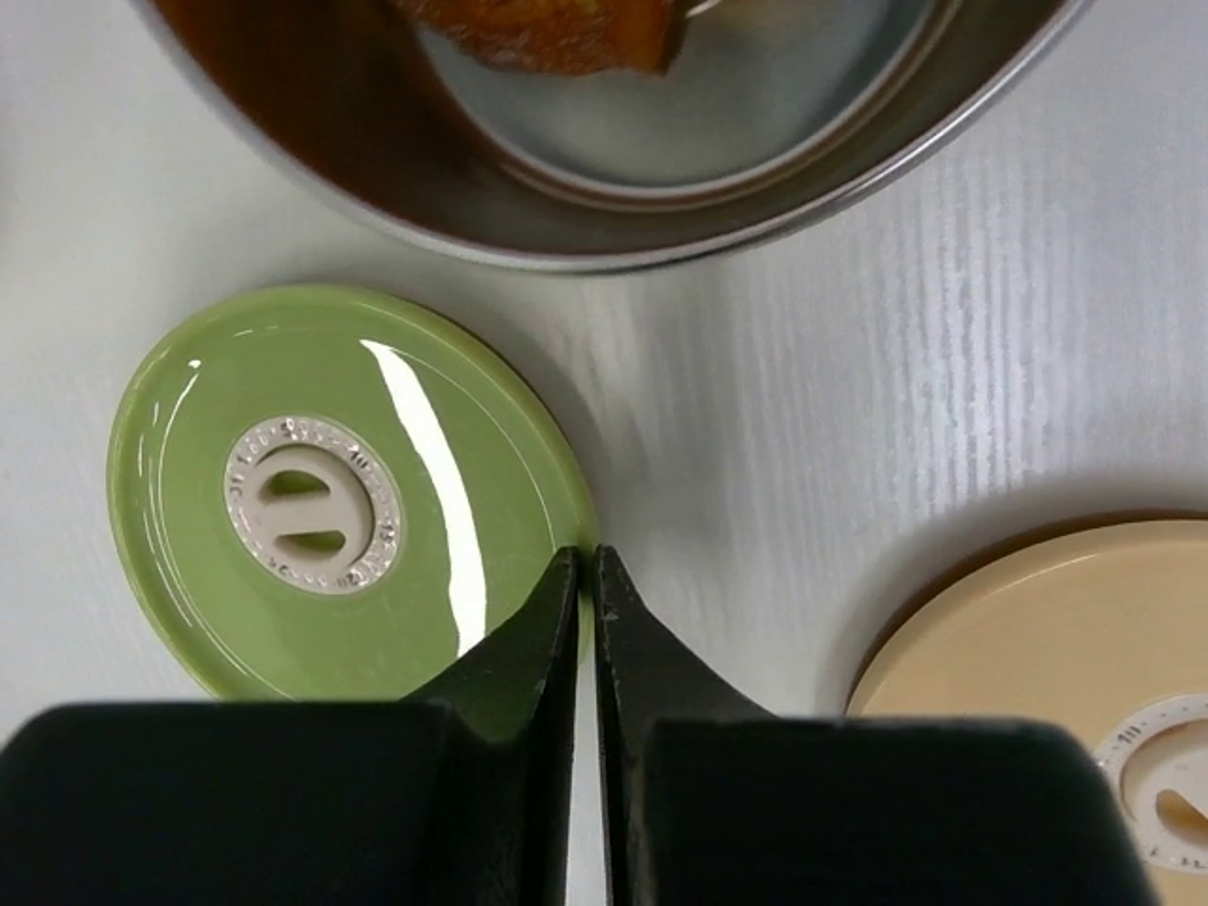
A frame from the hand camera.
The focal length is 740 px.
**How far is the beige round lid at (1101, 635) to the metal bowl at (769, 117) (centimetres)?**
11.2 centimetres.

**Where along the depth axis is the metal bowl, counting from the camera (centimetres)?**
12.7 centimetres.

